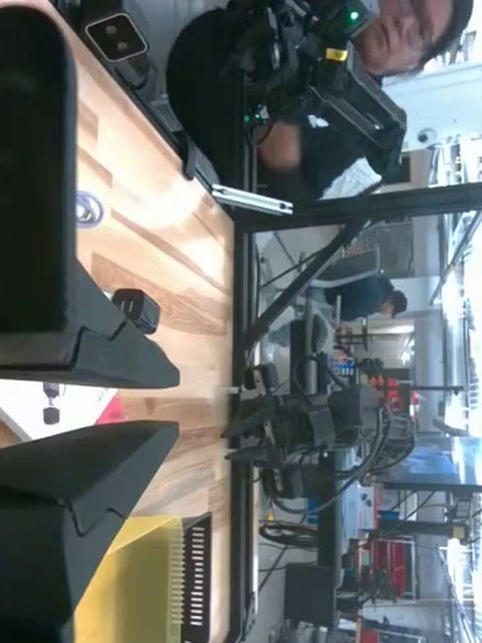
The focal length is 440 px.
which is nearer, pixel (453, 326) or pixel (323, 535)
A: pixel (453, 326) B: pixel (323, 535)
B
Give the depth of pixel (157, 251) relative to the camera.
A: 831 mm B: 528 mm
B
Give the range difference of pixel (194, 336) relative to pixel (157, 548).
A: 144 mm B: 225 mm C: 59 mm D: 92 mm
B
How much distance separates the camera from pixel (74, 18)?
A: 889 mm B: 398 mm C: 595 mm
B
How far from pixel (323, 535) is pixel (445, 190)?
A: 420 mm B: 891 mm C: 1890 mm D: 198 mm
B
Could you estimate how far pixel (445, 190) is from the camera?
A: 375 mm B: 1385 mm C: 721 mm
C
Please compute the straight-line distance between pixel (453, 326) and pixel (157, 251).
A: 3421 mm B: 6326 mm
A
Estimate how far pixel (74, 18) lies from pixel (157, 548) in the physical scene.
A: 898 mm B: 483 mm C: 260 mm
B
